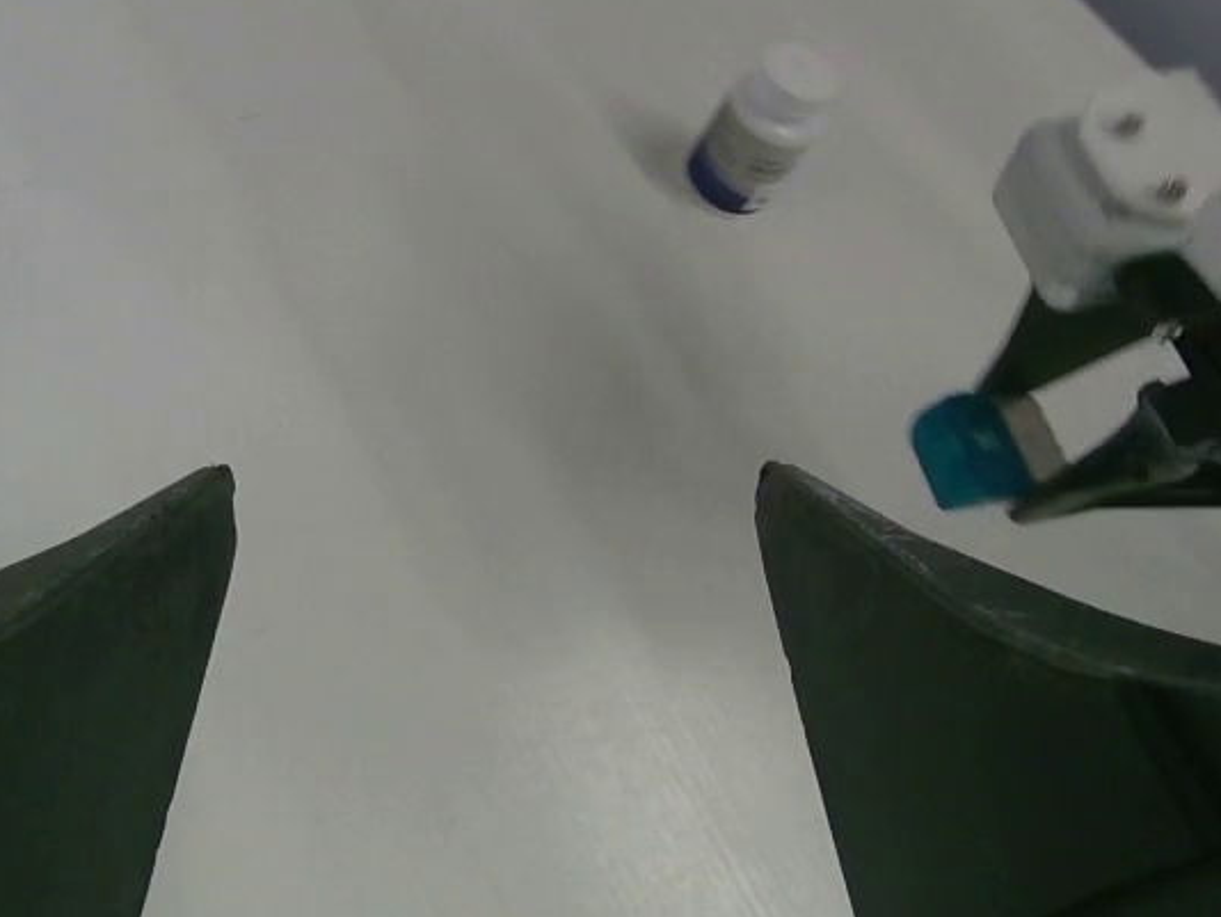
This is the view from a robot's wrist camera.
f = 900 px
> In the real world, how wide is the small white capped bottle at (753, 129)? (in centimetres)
4.7 cm
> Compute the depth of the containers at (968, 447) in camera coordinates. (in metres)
0.315 m
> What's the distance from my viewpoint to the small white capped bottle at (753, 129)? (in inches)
17.3 in
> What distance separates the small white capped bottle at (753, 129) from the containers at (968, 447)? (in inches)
7.8 in
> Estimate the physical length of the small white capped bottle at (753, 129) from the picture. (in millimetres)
88 mm
